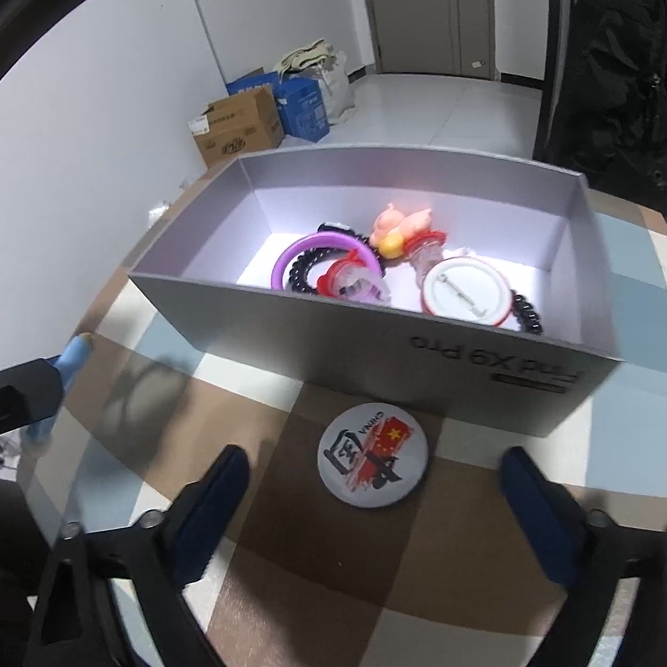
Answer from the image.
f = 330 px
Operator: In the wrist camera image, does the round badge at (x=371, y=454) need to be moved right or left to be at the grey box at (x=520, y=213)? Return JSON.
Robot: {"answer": "right"}
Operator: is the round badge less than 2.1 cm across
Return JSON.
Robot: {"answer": false}
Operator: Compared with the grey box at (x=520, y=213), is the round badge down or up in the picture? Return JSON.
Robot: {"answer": "down"}
